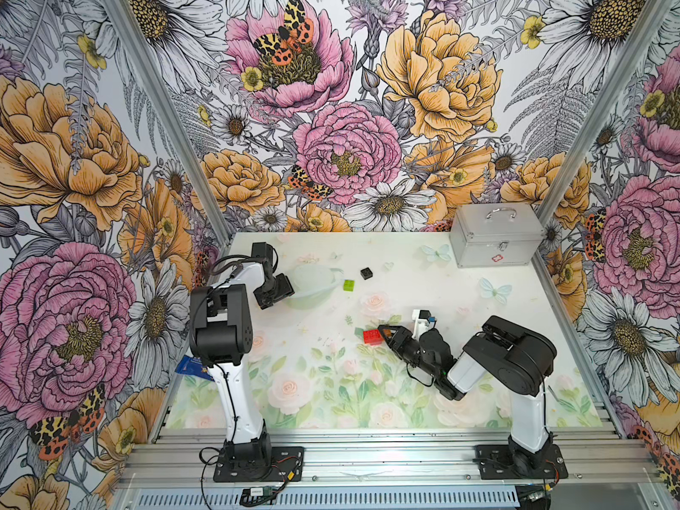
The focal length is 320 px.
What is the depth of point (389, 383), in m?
0.886
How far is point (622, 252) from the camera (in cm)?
84.4
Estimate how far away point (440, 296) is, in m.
1.067
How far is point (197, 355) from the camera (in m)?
0.566
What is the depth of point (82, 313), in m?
0.640
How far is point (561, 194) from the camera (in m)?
1.095
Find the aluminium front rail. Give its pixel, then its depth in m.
(148, 460), 0.828 m
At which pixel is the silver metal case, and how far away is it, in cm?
(495, 235), 106.3 cm
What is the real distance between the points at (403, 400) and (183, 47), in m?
1.049
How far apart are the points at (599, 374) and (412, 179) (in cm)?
81.3
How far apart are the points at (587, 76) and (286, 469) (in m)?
1.238
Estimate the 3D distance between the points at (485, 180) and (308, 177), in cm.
59.6
